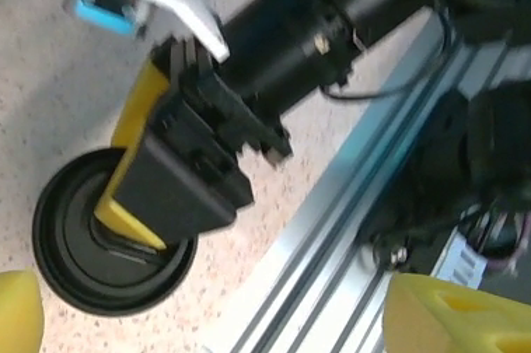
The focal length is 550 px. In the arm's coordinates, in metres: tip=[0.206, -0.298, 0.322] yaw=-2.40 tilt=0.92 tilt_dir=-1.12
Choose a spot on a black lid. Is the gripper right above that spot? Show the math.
Black lid: at (86, 261)
Spot straight below the gripper: (50, 319)
Gap right in the picture: about 0.004 m
Gap up in the picture: about 0.026 m
Picture right, in the arm's axes = (cos(yaw), sin(yaw)) = (cos(-2.40), sin(-2.40)) = (-0.737, -0.675)
Picture up, in the arm's axes = (-sin(yaw), cos(yaw)) = (0.675, -0.737)
Move = gap right * picture right + gap up * picture up = 0.004 * (-0.737, -0.675) + 0.026 * (0.675, -0.737) = (0.015, -0.022) m
Goal = tip + move = (0.206, -0.298) + (0.015, -0.022) = (0.221, -0.320) m
Length of the move = sqrt(0.015^2 + (-0.022)^2) = 0.027 m
Lined up (within 0.02 m)? 0.027 >= 0.02, so no
